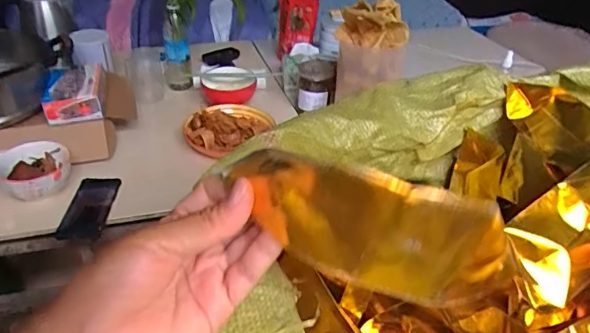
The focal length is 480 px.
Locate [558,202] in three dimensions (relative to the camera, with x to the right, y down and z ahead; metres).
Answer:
(0.183, 0.025, 0.352)

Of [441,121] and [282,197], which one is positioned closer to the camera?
[282,197]

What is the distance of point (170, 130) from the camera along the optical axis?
3.671 ft

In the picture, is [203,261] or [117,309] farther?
[203,261]

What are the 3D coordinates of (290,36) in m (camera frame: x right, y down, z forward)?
(-0.015, -0.377, 1.402)

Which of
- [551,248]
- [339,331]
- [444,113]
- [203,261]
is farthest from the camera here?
[444,113]

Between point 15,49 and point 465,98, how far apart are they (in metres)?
0.98

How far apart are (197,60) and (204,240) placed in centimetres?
120.6

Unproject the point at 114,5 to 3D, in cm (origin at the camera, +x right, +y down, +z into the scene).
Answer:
(-78.8, -70.2, 204.7)

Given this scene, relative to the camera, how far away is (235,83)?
4.038 feet

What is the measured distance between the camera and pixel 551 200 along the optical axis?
352 millimetres

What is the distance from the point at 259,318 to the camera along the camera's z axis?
289 mm

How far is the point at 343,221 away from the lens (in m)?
0.23

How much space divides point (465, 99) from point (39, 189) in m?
0.73

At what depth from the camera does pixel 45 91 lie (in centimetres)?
89.8

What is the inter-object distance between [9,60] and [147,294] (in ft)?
3.45

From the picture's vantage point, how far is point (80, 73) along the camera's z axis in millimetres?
1009

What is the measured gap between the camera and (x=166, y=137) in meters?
1.13

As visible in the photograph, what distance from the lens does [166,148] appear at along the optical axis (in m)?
1.14

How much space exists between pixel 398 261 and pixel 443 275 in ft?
0.08

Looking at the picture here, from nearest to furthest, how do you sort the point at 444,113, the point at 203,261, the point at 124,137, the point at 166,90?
1. the point at 203,261
2. the point at 444,113
3. the point at 124,137
4. the point at 166,90

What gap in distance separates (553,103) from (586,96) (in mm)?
93

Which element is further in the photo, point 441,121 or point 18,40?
point 18,40
